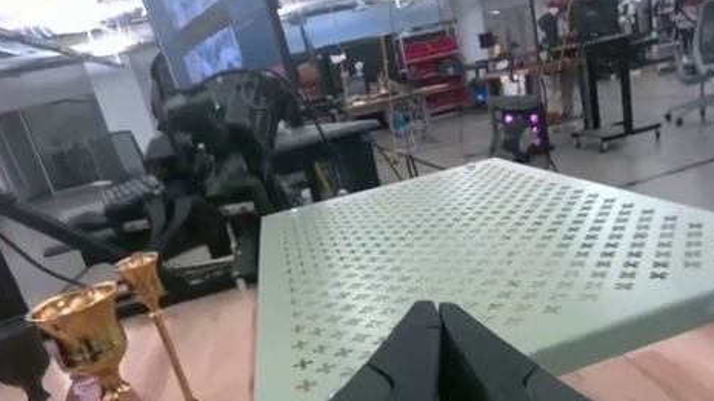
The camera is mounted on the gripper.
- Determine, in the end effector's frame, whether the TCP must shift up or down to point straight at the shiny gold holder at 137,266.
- It's down.
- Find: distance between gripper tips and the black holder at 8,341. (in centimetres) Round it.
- My estimate: 25 centimetres.
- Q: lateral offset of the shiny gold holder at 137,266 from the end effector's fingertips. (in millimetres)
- 196 millimetres to the left, roughly.
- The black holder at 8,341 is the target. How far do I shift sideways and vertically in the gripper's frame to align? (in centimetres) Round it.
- Move 20 centimetres to the left and 8 centimetres down.
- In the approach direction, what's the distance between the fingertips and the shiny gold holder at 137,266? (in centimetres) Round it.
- Roughly 24 centimetres ahead of the tips.
